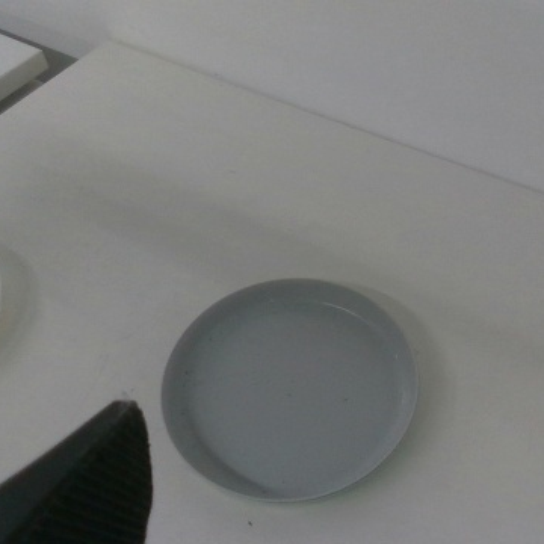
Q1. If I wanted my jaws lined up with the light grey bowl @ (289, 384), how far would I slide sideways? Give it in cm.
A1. For the light grey bowl @ (289, 384): 3.2 centimetres left.

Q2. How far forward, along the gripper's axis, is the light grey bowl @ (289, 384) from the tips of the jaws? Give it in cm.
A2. Estimated 35.5 centimetres.

